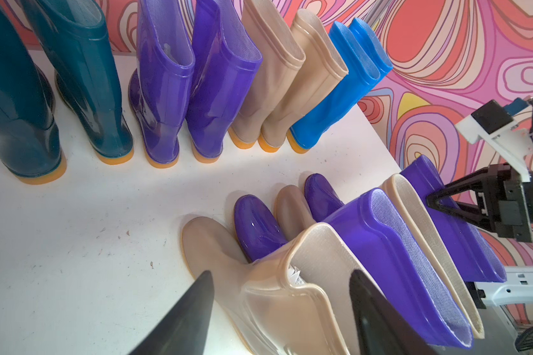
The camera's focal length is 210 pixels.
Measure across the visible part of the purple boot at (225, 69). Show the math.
True span ≈ 26.3 cm
Endpoints: (218, 157), (231, 0)
Span in the image = √((231 − 218)² + (157 − 0)²) = 158 px
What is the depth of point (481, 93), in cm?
59.2
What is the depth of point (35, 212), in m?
0.318
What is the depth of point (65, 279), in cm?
29.7
